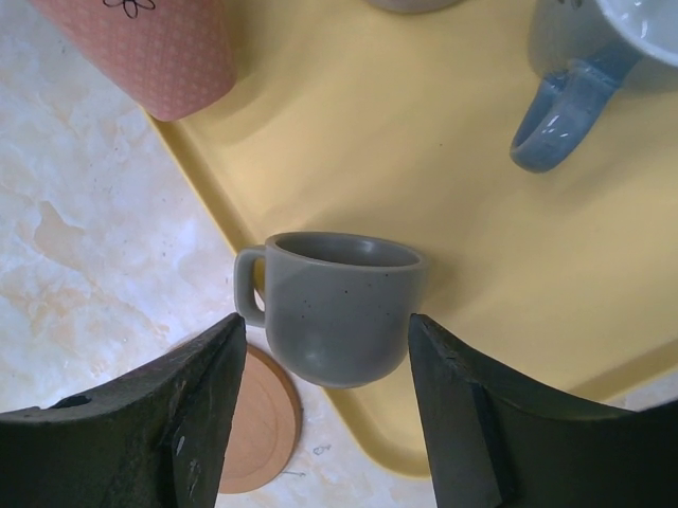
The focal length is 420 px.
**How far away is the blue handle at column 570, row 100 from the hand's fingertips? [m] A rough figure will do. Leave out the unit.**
0.10

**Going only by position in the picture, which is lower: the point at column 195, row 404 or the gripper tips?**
the point at column 195, row 404

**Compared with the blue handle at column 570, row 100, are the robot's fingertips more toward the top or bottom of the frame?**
bottom

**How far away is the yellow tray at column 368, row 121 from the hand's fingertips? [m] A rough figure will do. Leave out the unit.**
0.10

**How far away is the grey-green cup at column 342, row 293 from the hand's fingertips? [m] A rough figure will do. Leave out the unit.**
0.01

